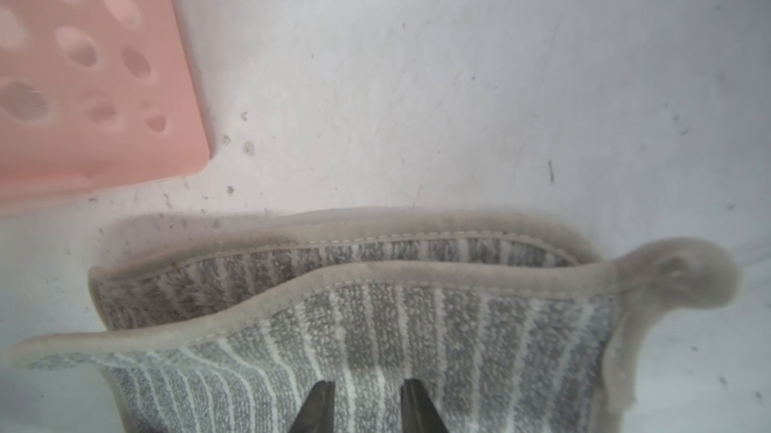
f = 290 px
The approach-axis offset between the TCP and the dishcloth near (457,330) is 11 millimetres.
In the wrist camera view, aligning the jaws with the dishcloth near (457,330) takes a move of 28 millimetres right and 17 millimetres up.
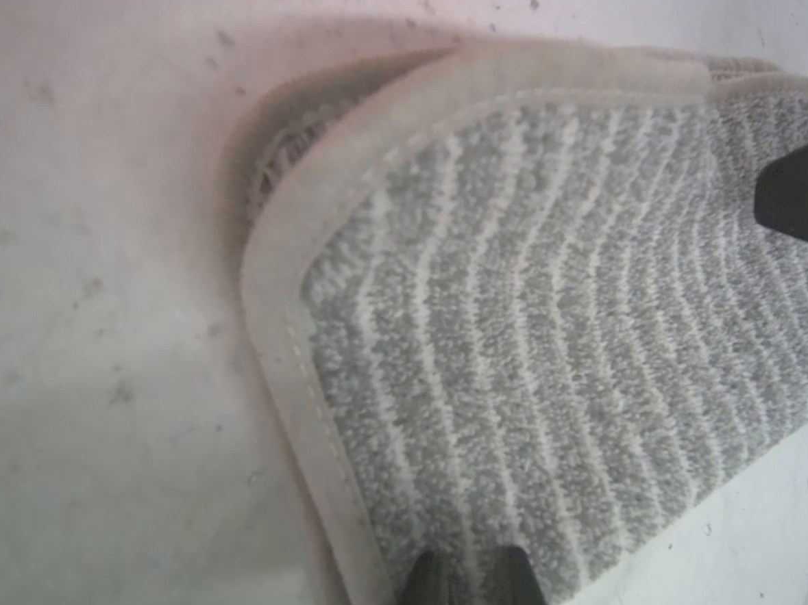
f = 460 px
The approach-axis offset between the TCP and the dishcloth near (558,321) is 28 millimetres.
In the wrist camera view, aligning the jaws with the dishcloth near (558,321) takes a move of 24 millimetres right and 39 millimetres up.
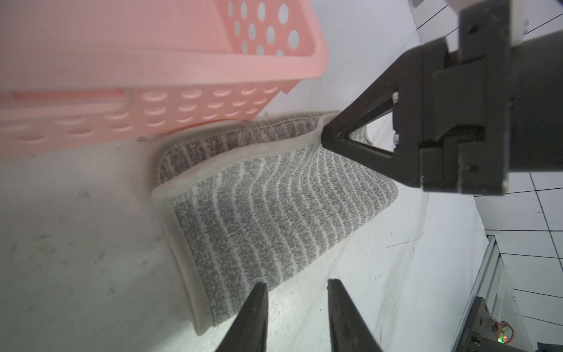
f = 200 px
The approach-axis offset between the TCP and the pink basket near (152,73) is 6 millimetres.
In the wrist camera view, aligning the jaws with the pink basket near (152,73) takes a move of 43 millimetres left and 87 millimetres up.
